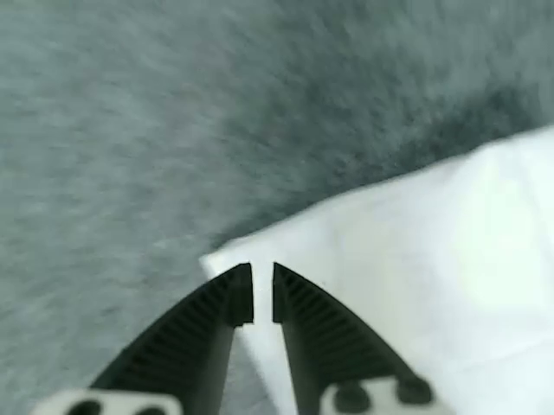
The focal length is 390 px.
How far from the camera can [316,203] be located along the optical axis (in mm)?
201

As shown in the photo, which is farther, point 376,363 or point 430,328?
point 430,328

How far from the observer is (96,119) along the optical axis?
0.671 ft

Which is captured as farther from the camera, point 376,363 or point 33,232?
point 33,232

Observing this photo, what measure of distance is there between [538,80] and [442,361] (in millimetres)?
147

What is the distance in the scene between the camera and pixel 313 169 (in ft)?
0.66

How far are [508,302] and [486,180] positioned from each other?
62 millimetres

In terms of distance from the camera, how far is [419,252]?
19.9cm

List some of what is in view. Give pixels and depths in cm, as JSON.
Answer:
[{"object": "white shirt", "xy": [415, 258], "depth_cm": 19.9}]

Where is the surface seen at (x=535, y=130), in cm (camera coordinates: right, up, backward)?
(12.7, 3.9, -19.1)

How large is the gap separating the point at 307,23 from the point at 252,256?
4.76 inches

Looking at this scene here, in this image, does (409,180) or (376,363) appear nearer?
(376,363)

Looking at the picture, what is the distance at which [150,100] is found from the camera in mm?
202

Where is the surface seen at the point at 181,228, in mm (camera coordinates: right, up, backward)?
(-50, -10, -204)

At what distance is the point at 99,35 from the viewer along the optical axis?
0.20 m

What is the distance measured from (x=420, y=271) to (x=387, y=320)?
0.03 m

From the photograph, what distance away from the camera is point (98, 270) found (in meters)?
0.21

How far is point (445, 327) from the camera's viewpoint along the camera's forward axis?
0.20m
